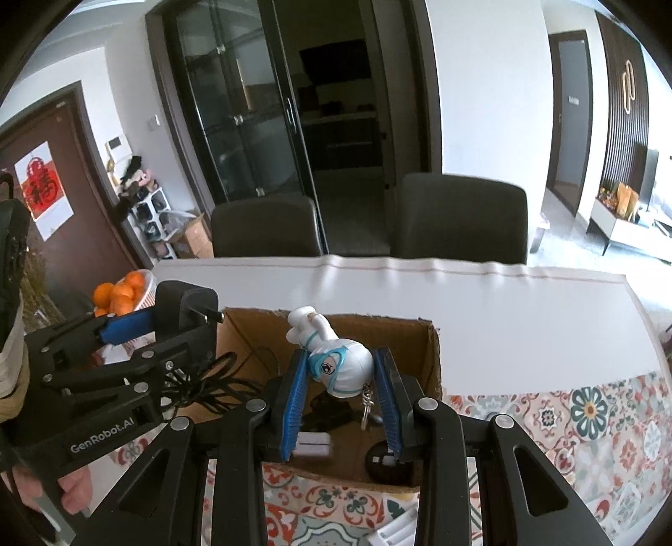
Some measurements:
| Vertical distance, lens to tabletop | 34.0 cm |
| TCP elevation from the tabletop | 22.6 cm |
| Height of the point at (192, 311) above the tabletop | 25.5 cm |
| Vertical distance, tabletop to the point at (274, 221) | 6.0 cm |
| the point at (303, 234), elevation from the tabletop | 3.0 cm |
